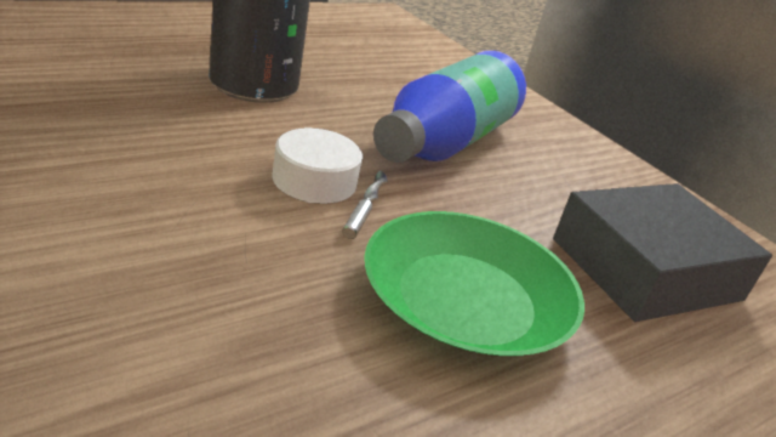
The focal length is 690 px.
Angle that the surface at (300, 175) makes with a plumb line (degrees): 0
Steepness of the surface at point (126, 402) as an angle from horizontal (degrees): 0
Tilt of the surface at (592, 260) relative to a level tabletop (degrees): 90
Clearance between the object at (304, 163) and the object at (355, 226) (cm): 0.7
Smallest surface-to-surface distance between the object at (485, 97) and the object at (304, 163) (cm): 1.6
